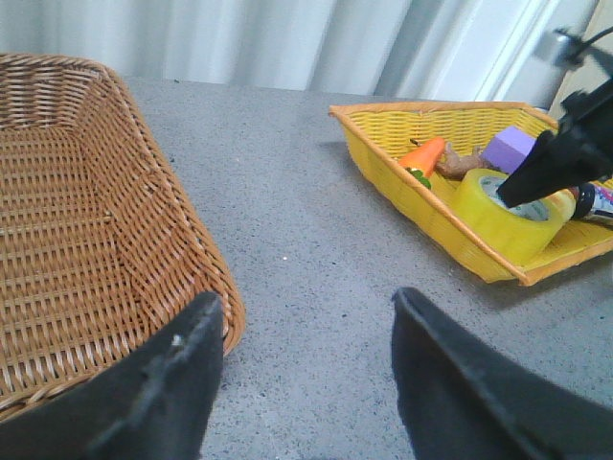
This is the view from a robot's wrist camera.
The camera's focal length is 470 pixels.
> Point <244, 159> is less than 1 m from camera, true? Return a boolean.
true
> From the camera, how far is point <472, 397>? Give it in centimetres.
That's 7.0 cm.
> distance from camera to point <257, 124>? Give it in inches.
Approximately 22.7 in.
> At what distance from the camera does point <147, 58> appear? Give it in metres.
Around 0.617 m.
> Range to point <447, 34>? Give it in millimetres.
I'd say 756 mm.
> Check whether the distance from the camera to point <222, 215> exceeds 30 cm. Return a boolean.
true
